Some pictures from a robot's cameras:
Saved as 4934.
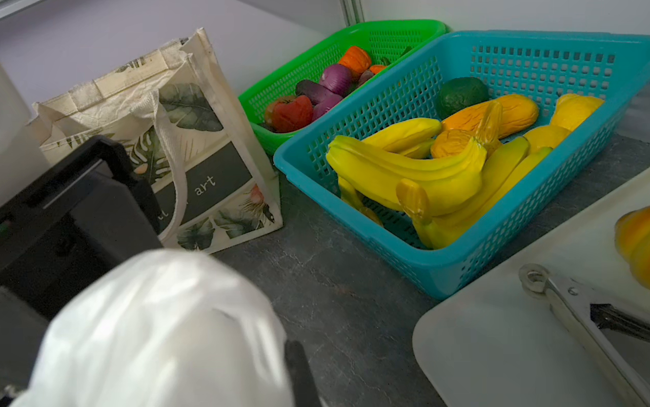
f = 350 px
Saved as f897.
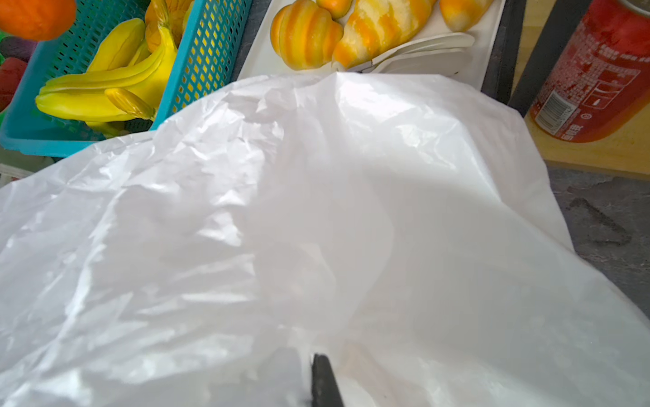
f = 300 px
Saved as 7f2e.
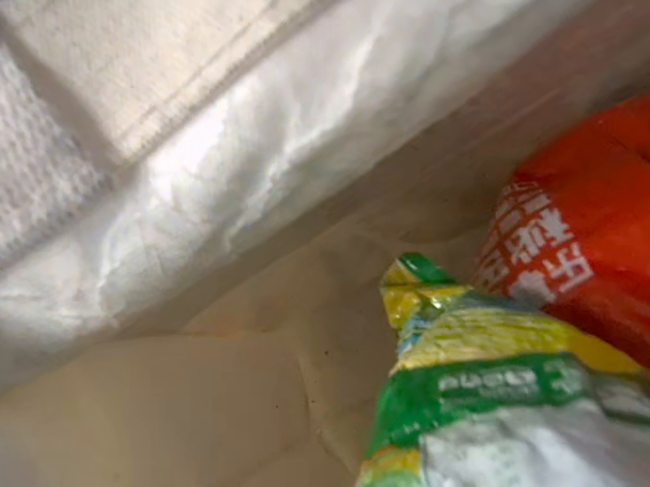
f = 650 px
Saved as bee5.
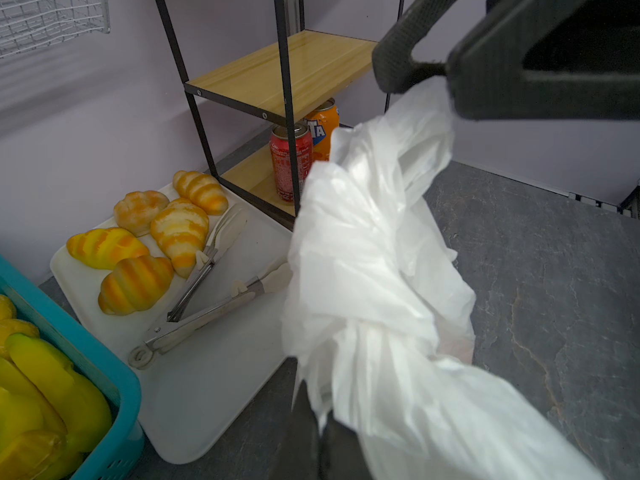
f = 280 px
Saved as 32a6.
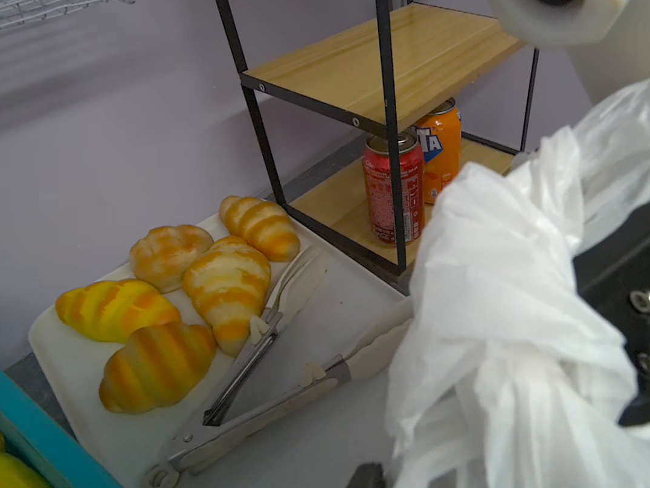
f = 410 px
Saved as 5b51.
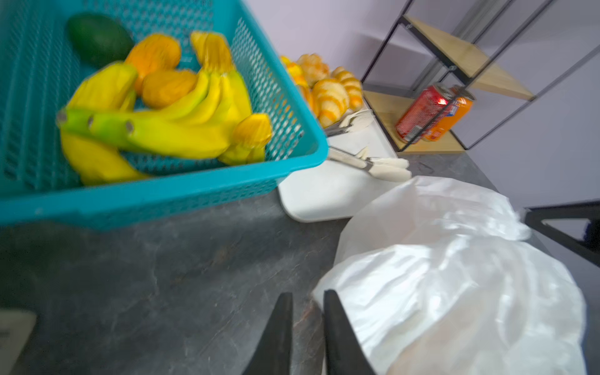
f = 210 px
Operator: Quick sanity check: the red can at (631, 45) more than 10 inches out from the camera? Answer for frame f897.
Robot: No
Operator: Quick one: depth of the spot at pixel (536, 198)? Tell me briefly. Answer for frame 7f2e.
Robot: Roughly 6.9 inches from the viewpoint.
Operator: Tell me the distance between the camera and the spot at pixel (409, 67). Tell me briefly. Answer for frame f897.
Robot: 11.8 inches or so.
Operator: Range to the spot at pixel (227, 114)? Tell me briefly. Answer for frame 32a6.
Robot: Roughly 23.3 inches from the viewpoint.
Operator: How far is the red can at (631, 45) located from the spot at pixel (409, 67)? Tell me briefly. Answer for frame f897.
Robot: Just about 6.5 inches.
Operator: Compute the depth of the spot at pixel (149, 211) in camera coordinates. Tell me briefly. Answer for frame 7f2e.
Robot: About 4.2 inches from the camera.
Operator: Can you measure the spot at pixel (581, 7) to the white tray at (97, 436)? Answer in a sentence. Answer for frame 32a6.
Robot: My estimate is 17.2 inches.
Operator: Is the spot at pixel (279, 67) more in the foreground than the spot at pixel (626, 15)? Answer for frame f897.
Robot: No
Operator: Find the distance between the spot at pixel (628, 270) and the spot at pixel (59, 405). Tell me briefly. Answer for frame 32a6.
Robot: Close to 18.5 inches.
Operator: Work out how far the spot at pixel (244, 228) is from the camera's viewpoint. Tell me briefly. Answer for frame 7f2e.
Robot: Depth: 4.5 inches.
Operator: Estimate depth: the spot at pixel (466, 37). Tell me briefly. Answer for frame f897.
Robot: About 11.6 inches from the camera.
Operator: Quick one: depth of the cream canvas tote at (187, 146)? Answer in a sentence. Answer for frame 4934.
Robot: The camera is 15.5 inches from the cream canvas tote at (187, 146).
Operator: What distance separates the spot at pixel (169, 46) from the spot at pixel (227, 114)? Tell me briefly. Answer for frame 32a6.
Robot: approx 3.8 inches
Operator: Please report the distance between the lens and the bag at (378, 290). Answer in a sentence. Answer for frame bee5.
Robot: I'd say 2.7 inches.
